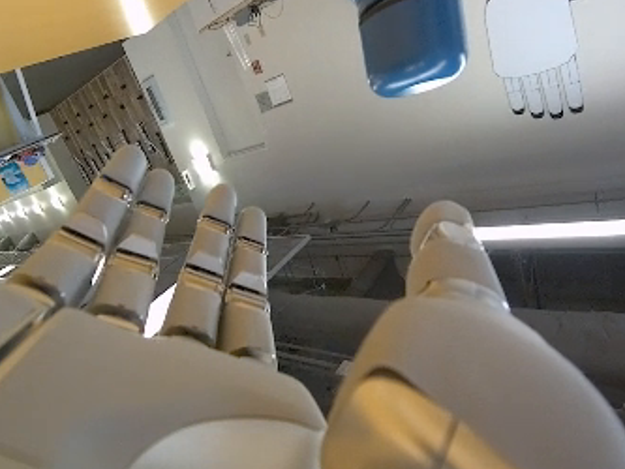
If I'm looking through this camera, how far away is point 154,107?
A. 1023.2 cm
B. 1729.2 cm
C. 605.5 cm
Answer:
C. 605.5 cm
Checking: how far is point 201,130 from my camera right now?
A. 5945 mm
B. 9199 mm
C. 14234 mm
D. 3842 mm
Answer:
A. 5945 mm
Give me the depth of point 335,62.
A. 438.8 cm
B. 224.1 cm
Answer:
A. 438.8 cm
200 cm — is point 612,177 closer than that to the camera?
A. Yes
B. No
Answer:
B. No
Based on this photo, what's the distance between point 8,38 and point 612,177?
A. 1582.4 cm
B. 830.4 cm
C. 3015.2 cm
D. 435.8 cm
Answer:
D. 435.8 cm
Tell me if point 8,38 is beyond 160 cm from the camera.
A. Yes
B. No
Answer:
B. No
